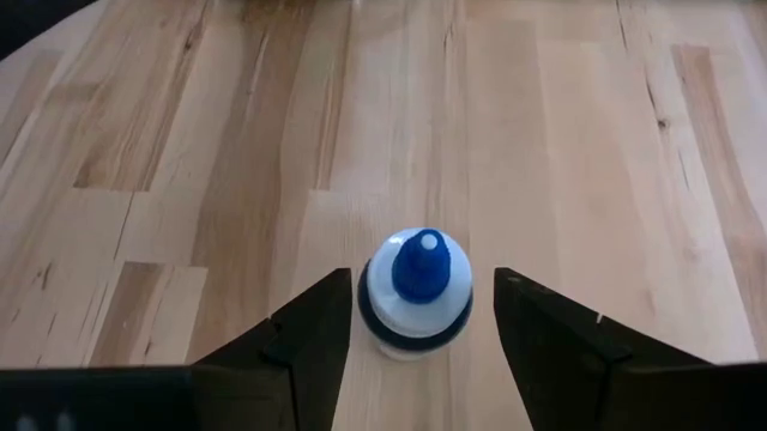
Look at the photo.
lateral correction for the small bottle ... 0.5 centimetres to the left
